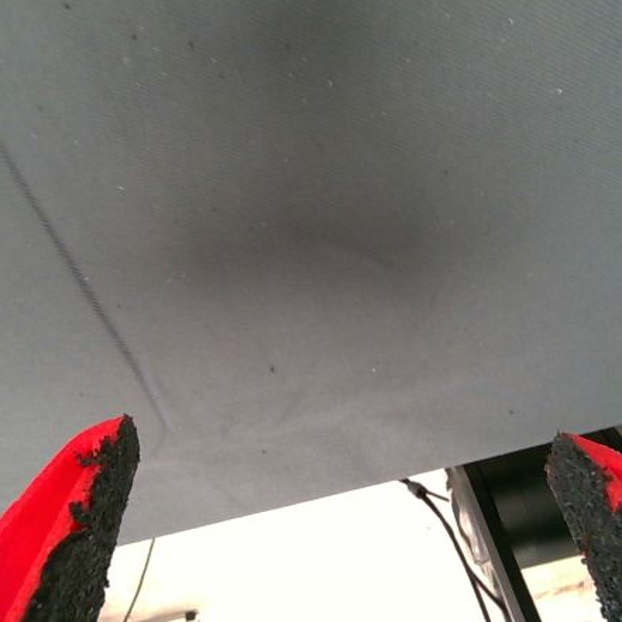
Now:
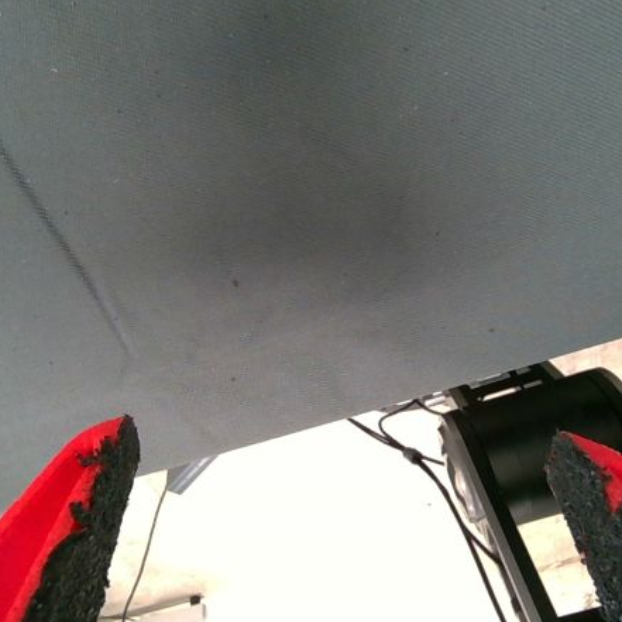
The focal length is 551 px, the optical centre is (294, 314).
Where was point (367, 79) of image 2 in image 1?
[408, 197]
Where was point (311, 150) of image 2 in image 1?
[352, 256]
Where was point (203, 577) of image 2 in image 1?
[199, 598]
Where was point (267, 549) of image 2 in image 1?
[264, 567]
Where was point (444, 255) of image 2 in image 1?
[471, 348]
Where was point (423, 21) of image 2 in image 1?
[464, 150]
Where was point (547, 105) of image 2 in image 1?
[575, 220]
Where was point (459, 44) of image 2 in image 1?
[495, 169]
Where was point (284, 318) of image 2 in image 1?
[316, 399]
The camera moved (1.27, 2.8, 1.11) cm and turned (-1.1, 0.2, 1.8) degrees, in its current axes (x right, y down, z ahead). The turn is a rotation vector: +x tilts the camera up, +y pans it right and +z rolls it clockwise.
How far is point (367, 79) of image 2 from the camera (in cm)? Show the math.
Same point in image 1: (408, 197)
Lens distortion: small
Corrected for the turn = (408, 197) rotated by (1.1, -0.2, -1.8) degrees = (403, 182)
Parallax in y = 182 - 79 = 103 px
Pixels from centre = 182 - 314 = -132 px
Depth = (focal length * move down - pixels from centre * move ahead) / parallax = (551 * 2.8 - (-132) * 1.11) / 103 = (1542.8 - (-146.52)) / 103 = 1689.32 / 103 = 16.4 cm
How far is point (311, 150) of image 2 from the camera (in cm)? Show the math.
Same point in image 1: (352, 256)
Lens distortion: small
Corrected for the turn = (352, 256) rotated by (1.1, -0.2, -1.8) degrees = (348, 244)
Parallax in y = 244 - 150 = 94 px
Pixels from centre = 244 - 314 = -70 px
Depth = (focal length * move down - pixels from centre * move ahead) / parallax = (551 * 2.8 - (-70) * 1.11) / 94 = (1542.8 - (-77.7)) / 94 = 1620.5 / 94 = 17.2 cm
